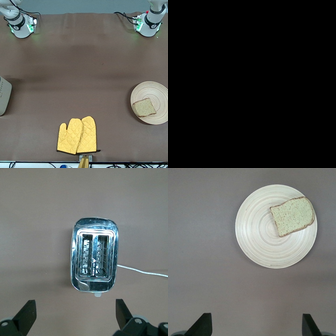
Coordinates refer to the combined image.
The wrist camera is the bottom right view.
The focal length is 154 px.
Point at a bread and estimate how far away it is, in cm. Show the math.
Pixel: (293, 215)
Edge pixels: (275, 222), (313, 207)
Span in the image = √((313 - 275)² + (222 - 207)²) = 41 px
True span ≈ 14.3 cm
Distance from the camera = focal length × true span / span in the image = 154 × 14.3 / 41 = 53.7 cm
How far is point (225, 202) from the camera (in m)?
0.601
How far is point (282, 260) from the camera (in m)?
0.599
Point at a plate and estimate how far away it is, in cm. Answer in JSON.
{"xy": [258, 235], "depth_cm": 60.3}
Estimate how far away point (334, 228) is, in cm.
59.4
